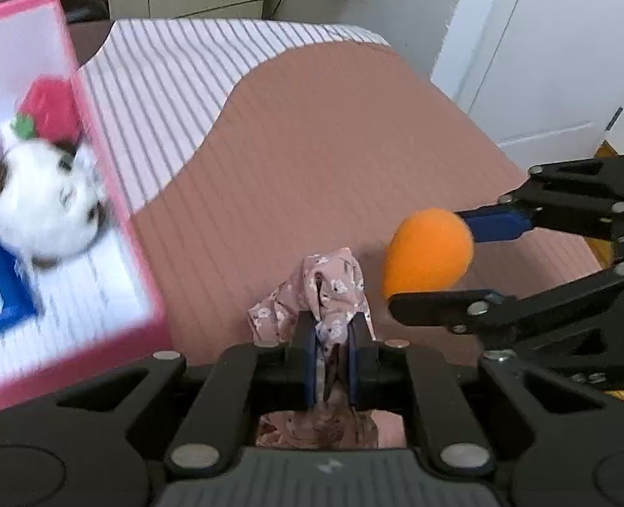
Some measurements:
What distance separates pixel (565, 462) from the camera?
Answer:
I'd estimate 5.3 centimeters.
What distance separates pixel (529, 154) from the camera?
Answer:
I'd estimate 119.0 centimeters.
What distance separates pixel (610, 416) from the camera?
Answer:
I'd estimate 6.2 centimeters.
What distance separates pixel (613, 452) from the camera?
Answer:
I'd estimate 5.3 centimeters.
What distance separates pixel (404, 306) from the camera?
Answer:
I'd estimate 20.2 centimeters.
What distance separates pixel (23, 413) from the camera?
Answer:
I'd estimate 6.3 centimeters.
